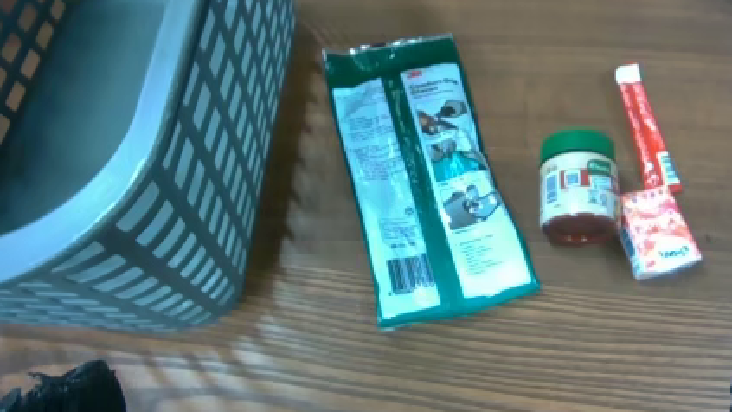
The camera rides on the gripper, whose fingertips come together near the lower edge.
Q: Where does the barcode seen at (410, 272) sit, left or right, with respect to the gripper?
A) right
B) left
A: B
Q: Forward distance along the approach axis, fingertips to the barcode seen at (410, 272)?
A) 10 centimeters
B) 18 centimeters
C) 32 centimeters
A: C
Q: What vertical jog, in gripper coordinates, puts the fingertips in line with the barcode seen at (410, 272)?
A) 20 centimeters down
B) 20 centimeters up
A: A
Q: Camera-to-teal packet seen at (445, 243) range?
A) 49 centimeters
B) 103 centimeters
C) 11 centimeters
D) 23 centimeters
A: A
